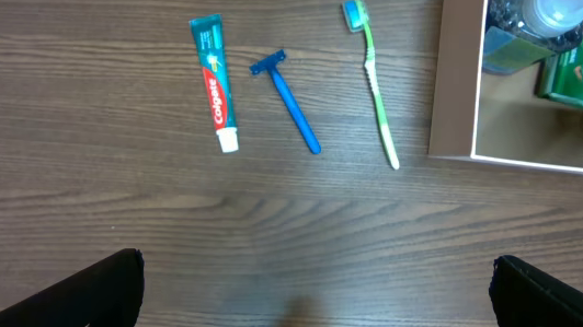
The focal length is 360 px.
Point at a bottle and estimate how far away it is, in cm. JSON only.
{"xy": [536, 13], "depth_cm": 26.4}
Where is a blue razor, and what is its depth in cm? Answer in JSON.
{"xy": [269, 63], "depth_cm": 36.8}
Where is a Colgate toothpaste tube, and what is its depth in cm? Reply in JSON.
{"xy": [205, 25], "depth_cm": 37.2}
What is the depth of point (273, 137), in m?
0.38
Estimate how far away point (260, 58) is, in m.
0.38
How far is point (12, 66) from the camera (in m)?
0.37
